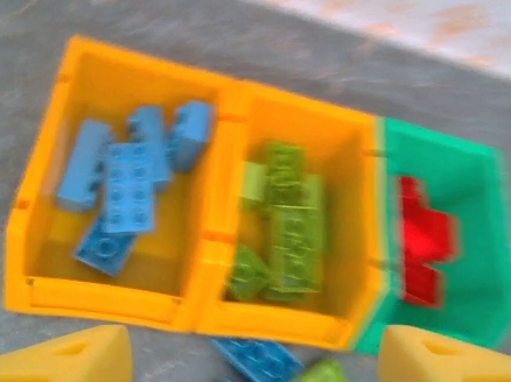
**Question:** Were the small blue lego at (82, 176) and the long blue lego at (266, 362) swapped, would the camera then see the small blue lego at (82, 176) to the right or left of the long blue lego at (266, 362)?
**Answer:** right

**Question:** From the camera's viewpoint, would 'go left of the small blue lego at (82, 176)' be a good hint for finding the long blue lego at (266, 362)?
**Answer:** no

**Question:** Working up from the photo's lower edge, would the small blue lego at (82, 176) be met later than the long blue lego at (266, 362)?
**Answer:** yes

